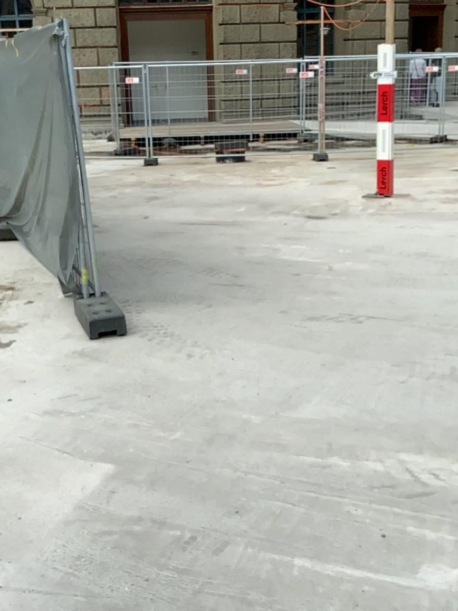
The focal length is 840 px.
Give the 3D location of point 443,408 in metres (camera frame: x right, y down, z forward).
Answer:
(1.07, 0.52, 4.23)

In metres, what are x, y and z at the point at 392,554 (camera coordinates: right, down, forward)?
(0.57, 0.87, 2.95)

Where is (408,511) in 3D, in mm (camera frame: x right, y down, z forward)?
(684, 788, 3244)

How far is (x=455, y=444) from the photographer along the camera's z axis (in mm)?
3829

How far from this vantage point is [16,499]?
338 cm

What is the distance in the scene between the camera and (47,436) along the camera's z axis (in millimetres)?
3969

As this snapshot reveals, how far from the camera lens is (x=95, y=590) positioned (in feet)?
9.11

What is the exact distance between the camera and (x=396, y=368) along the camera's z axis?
4796mm

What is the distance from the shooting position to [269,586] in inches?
110

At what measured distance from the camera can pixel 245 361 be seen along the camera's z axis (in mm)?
4935

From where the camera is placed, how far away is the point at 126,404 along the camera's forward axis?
4334 mm

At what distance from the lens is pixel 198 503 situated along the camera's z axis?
3331 mm
